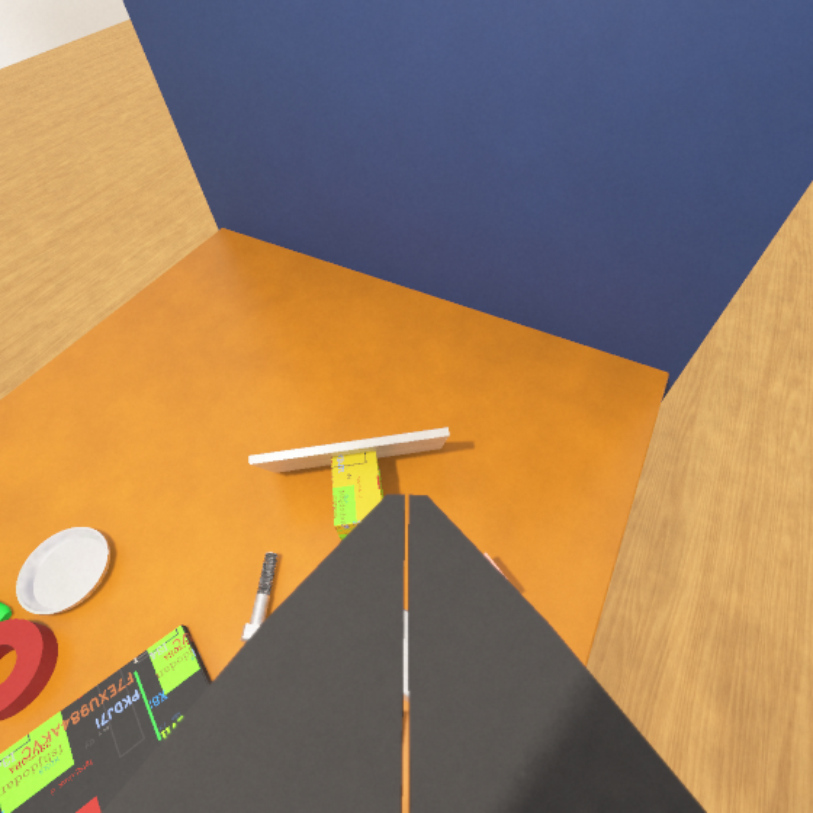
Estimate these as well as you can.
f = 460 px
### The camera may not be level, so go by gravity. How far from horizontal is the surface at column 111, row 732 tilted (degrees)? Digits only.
0

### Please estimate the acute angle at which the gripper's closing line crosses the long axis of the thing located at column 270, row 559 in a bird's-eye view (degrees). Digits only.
88

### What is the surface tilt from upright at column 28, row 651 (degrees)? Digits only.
90

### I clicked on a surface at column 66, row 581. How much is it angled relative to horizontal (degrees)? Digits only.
0

